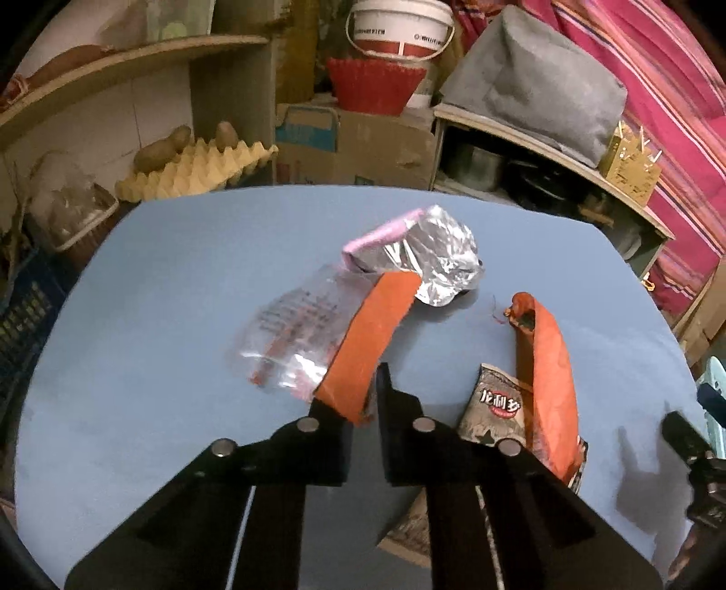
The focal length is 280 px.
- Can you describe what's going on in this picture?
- A black gripper holds a clear and orange wrapper above a blue table with other crumpled wrappers on it, with shelves, a bucket and a striped red cloth in the background.
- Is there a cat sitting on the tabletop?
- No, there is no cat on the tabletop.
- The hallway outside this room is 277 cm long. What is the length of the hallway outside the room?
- 277 cm.
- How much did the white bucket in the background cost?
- I can't tell from the photo.
- How far is it from the cardboard box located at (354, 145) over to pixel (366, 218)? Report lengths in mm. No need to be exact.
- 352 mm
- Taking 190 mm as the threshold, is pixel (241, 199) beyond it from the camera? Return a boolean.
- true
